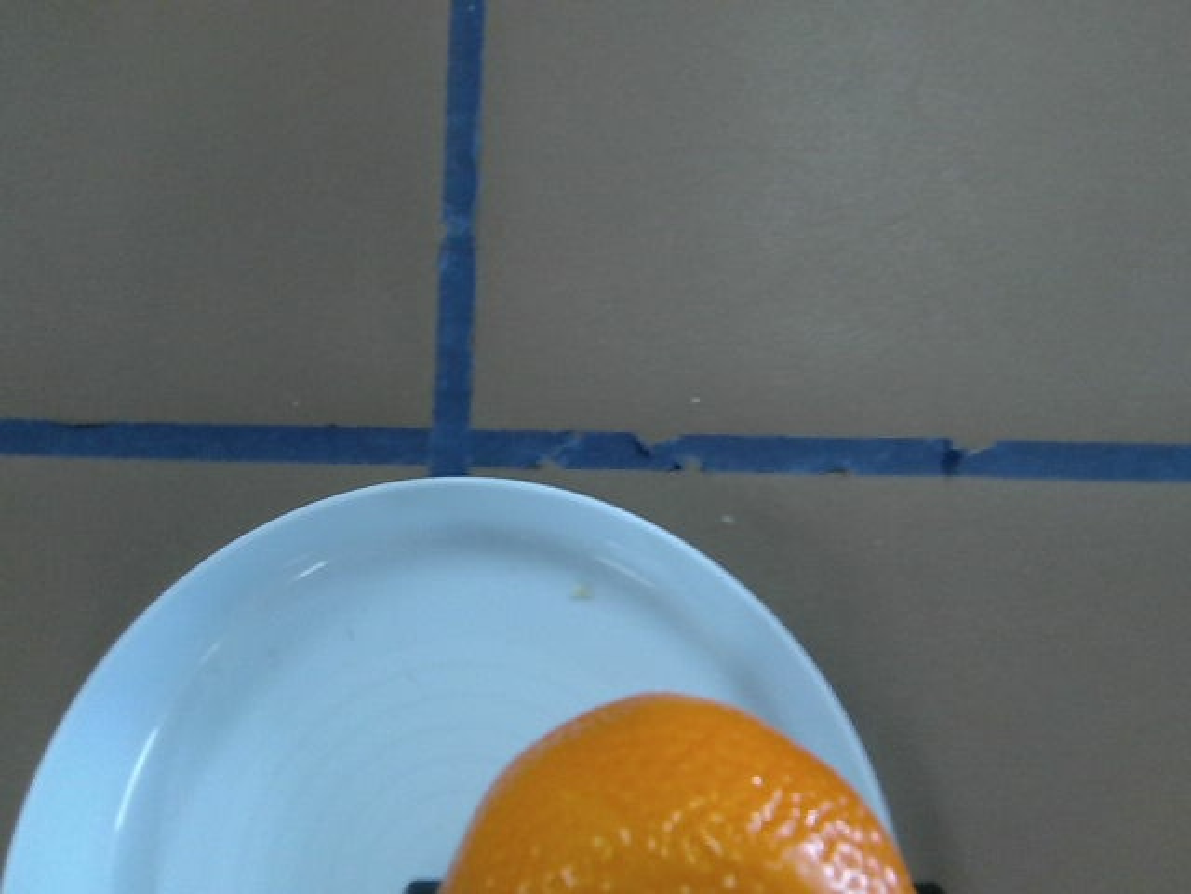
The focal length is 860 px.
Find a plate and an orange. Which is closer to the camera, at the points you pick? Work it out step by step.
Plate: pixel (300, 727), depth ~ 20.4 cm
Orange: pixel (655, 792), depth ~ 15.1 cm
Depths: 15.1 < 20.4
Answer: orange
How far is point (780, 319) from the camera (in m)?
0.227
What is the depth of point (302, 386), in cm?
22.5
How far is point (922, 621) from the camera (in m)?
0.209
